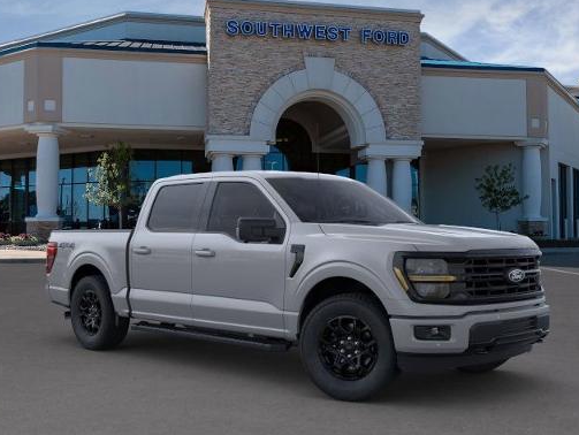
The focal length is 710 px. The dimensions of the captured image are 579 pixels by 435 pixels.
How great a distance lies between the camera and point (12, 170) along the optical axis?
41.9m

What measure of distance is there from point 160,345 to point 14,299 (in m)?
5.77

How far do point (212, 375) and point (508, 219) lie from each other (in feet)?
100

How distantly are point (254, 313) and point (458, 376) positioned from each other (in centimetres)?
203

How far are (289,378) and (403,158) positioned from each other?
2571 centimetres

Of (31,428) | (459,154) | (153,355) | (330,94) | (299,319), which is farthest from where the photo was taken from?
(459,154)

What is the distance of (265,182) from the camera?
269 inches

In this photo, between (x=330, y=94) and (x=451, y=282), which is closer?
(x=451, y=282)

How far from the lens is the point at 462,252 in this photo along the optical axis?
5555 millimetres

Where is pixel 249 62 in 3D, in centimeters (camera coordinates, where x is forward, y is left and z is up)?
(3005, 170, 653)

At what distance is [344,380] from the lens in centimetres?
575

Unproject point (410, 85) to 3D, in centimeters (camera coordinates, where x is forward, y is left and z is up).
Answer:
(3148, -536, 584)

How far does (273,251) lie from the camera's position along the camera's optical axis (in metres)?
6.34

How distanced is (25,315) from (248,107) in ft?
66.6

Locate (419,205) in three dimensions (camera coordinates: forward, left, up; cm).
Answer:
(4029, -742, 69)

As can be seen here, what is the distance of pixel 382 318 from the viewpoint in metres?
5.60

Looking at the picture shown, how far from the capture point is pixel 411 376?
6.64 metres

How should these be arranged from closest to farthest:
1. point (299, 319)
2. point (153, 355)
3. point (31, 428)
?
1. point (31, 428)
2. point (299, 319)
3. point (153, 355)

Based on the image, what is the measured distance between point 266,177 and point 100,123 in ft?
83.8

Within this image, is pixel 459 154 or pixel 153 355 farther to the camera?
pixel 459 154

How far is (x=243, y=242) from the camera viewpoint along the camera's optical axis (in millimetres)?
6630

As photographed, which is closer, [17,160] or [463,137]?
[463,137]

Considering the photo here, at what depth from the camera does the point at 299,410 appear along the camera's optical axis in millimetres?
5482
